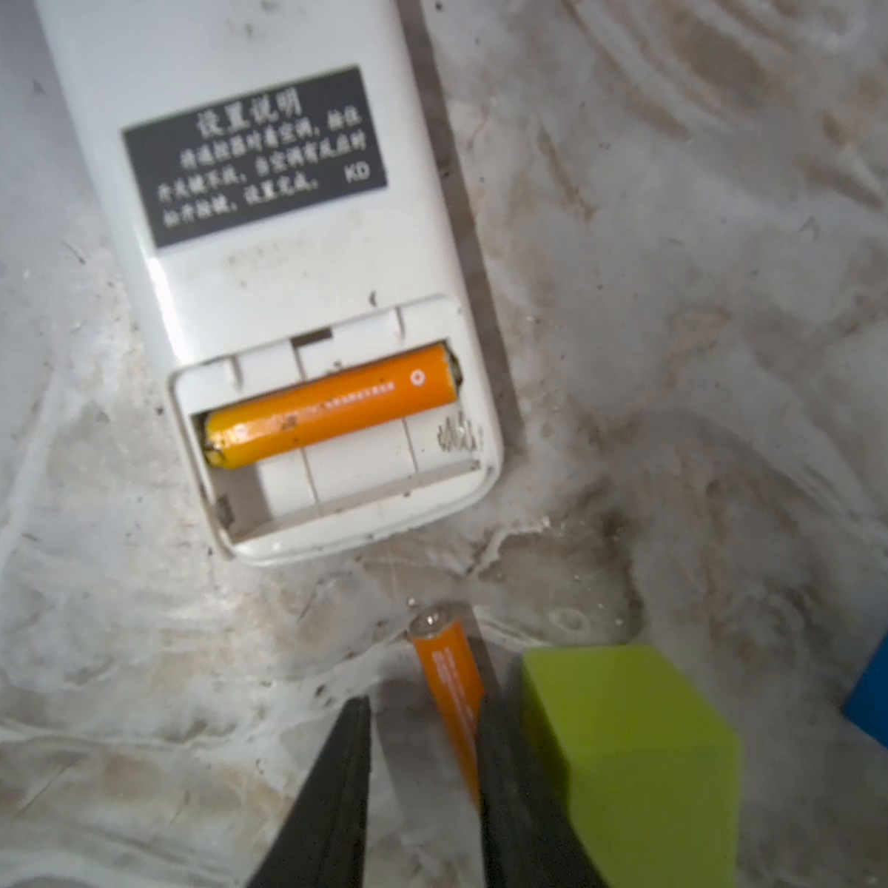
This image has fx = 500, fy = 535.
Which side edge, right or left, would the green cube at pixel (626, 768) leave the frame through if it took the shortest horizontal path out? Right
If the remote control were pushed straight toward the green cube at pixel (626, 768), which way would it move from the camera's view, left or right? Right
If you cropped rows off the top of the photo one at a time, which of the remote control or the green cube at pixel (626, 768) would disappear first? The remote control
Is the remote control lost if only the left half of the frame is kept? No
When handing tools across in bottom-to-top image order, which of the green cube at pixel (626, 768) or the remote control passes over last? The remote control
